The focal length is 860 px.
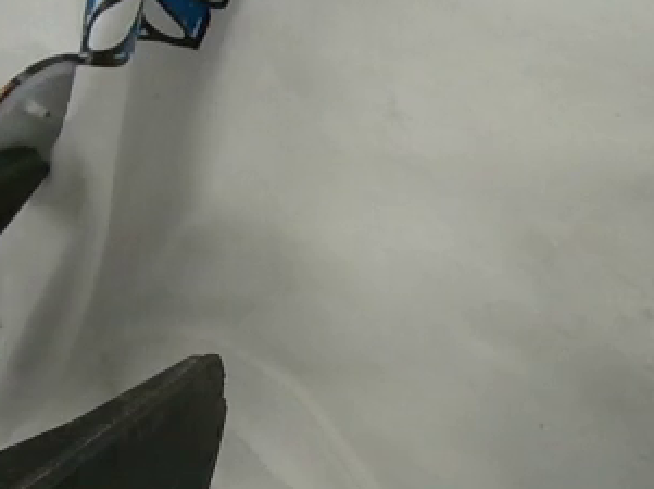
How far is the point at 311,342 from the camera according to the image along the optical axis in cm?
26.2

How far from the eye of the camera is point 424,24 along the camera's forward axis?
0.228 metres

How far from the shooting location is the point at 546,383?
20.8 cm

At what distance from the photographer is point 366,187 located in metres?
0.244

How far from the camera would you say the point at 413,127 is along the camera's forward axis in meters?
0.232

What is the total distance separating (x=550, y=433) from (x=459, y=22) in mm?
108

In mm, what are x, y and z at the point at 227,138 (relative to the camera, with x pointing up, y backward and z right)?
(34, -283, -31)

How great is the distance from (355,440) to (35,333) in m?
0.169

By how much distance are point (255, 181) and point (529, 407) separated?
115 mm

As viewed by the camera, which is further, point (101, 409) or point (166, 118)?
point (166, 118)

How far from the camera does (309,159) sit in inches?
10.19

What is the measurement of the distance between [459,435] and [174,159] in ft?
0.456

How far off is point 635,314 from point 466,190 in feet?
0.183

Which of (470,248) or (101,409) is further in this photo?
(470,248)

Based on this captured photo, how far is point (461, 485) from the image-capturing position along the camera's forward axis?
0.227 meters

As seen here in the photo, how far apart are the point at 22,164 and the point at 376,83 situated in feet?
0.329

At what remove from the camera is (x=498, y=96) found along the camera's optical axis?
0.213 meters

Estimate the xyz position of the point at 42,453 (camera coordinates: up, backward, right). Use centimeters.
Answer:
(-2.4, -10.3, -3.2)

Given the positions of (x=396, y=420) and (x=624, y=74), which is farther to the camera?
(x=396, y=420)

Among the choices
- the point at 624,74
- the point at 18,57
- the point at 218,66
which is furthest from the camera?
the point at 18,57

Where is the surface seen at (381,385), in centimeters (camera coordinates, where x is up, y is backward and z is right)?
(-4.1, -24.4, 1.6)

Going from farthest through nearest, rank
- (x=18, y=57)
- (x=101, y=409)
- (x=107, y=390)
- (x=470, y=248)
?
(x=18, y=57) → (x=107, y=390) → (x=470, y=248) → (x=101, y=409)

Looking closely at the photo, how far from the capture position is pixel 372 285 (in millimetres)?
245
